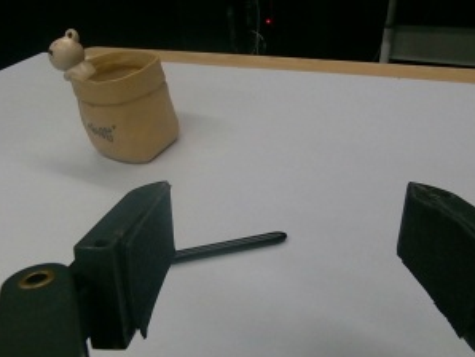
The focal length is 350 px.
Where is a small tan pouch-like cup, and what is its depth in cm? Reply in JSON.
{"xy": [128, 117], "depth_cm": 27.5}
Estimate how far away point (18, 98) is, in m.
0.460
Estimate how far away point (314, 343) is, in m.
0.167
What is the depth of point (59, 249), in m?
0.236
